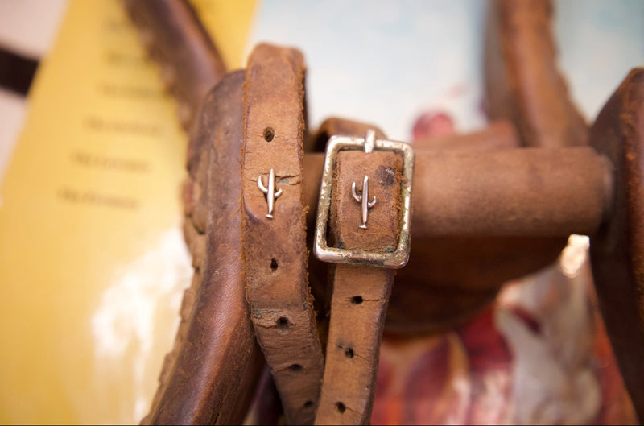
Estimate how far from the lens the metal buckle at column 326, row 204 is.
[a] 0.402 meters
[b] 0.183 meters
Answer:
[b] 0.183 meters
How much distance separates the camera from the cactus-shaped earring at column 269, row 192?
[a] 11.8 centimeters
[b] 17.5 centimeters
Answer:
[b] 17.5 centimeters
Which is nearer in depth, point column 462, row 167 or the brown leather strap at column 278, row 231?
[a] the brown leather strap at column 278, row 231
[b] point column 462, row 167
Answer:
[a] the brown leather strap at column 278, row 231
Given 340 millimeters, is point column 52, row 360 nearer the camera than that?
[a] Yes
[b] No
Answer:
[a] Yes
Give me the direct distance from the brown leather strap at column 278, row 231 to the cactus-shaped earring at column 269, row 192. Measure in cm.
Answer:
1.2 centimeters
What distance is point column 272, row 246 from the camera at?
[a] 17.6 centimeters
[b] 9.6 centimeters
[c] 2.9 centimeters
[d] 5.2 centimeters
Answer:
[a] 17.6 centimeters
